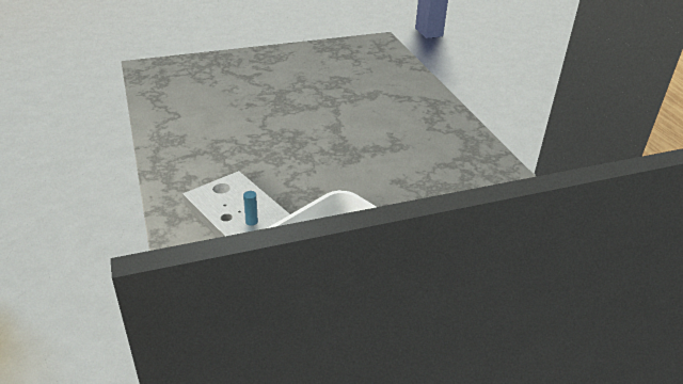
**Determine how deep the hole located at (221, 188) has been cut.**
1.1 centimetres

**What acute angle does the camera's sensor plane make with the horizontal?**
53 deg

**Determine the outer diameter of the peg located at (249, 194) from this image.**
2.1 centimetres

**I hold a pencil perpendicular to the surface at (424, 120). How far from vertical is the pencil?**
0 deg

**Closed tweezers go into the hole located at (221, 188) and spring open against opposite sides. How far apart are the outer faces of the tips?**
3.1 centimetres

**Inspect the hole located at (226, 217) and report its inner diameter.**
2.1 centimetres

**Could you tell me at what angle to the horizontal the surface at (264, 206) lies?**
0 deg

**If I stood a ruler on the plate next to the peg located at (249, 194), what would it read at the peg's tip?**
5.7 centimetres

